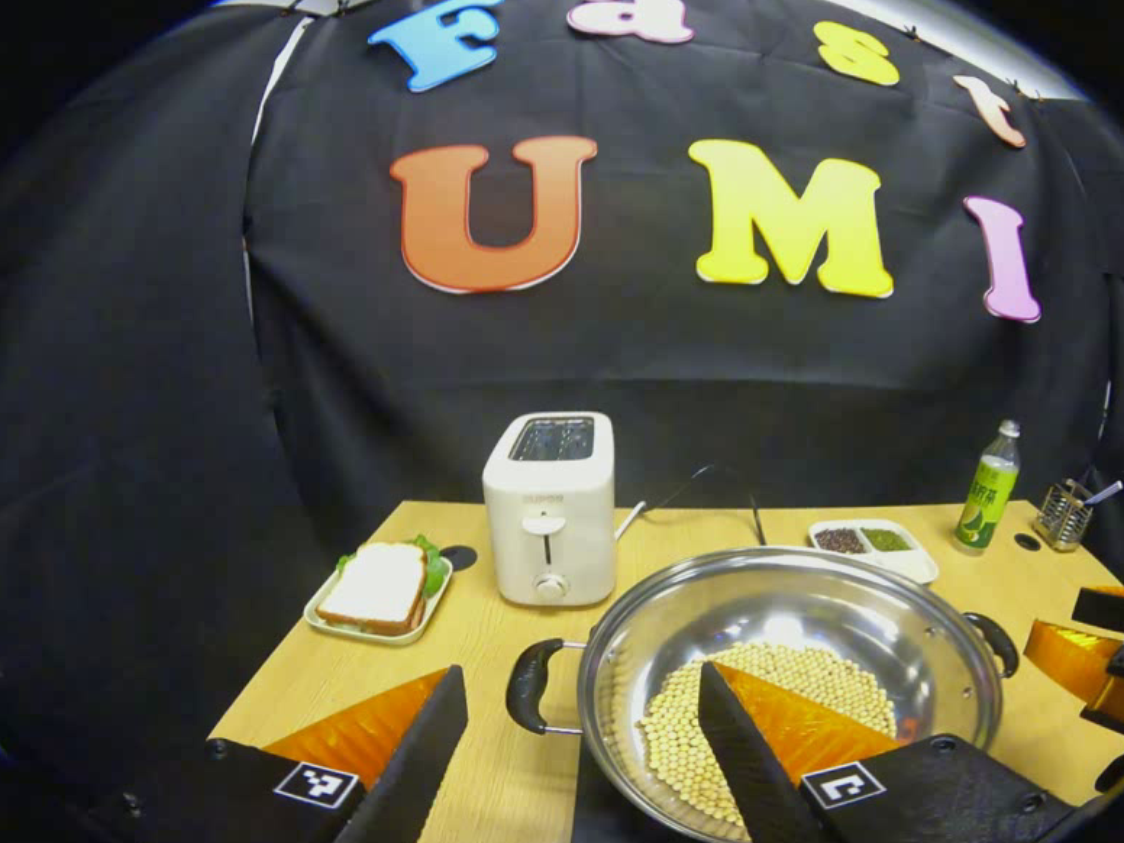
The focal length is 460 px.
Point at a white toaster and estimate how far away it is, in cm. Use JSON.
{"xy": [546, 507], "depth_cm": 39.6}
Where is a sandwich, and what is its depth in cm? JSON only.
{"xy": [381, 594], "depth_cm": 40.1}
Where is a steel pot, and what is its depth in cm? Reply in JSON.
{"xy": [801, 601], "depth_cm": 32.5}
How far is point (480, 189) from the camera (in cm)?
53.4
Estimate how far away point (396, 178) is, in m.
0.505
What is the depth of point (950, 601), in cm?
40.0
